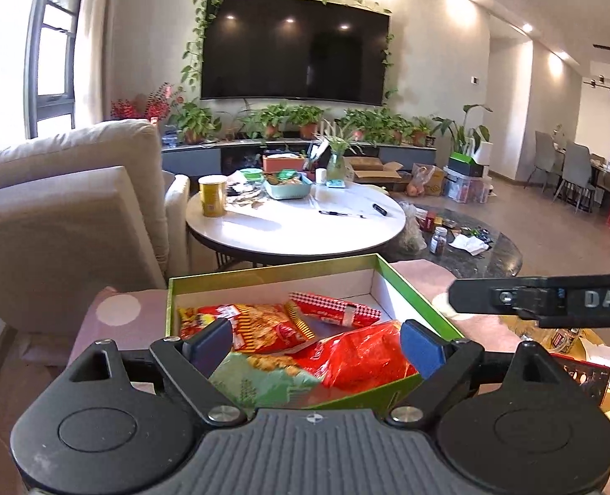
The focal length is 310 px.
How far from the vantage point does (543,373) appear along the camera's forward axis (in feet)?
0.221

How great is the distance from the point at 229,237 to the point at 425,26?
2.953 meters

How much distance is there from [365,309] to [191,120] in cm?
218.7

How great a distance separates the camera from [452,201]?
8.489 ft

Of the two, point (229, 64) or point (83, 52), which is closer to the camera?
point (83, 52)

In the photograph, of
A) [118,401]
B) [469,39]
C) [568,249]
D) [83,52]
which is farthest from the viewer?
[469,39]

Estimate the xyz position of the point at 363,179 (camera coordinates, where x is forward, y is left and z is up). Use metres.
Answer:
(2.242, -0.429, 0.501)

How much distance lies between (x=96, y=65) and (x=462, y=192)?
10.259 ft

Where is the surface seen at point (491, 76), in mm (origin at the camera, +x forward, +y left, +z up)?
(2982, -2325, 2180)

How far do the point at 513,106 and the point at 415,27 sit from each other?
2.008 meters

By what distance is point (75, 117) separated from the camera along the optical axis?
157.9cm

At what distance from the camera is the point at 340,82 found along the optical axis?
2399 mm

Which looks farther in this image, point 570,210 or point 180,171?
point 570,210

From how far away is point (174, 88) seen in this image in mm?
2037

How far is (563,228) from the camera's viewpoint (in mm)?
2458

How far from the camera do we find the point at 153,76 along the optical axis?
6.382ft

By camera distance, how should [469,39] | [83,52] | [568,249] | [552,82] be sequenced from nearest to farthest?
[83,52] → [568,249] → [469,39] → [552,82]

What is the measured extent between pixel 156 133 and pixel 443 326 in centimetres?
56.1

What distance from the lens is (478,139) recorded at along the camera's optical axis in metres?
2.636

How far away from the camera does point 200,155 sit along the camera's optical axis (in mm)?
2157

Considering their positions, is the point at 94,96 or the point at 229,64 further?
the point at 229,64

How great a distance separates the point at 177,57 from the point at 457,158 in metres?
2.545

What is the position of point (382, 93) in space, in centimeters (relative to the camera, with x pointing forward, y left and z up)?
(254.8, -69.5, 141.0)
